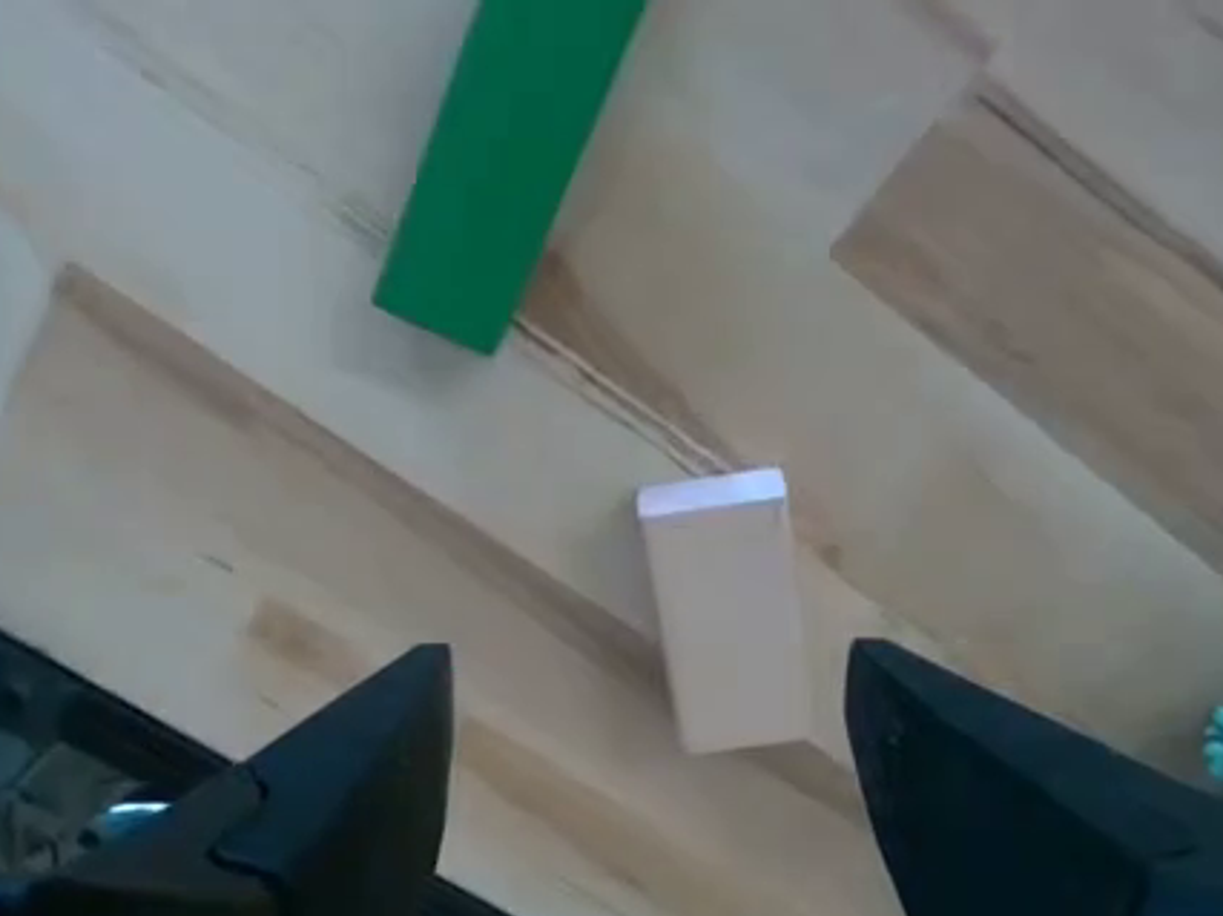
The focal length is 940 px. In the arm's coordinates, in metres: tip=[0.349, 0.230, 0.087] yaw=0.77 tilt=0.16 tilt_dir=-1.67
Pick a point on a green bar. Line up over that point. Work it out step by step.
Green bar: pixel (544, 44)
Going straight down, the gripper lands at: (676, 417)
Offset right in the image ≈ -0.024 m
Offset up in the image ≈ 0.067 m
Image right, in the arm's axes = (cos(yaw), sin(yaw)) = (cos(0.77), sin(0.77)) = (0.718, 0.696)
Image up, in the arm's axes = (-sin(yaw), cos(yaw)) = (-0.696, 0.718)
Move = offset right × image right + offset up × image up = -0.024 × (0.718, 0.696) + 0.067 × (-0.696, 0.718) = (-0.064, 0.031) m
Goal = tip + move = (0.349, 0.230) + (-0.064, 0.031) = (0.285, 0.261) m
Length of the move = √((-0.064)² + 0.031²) = 0.071 m
Lined up already (within 0.02 m)? 0.071 ≥ 0.02, so no
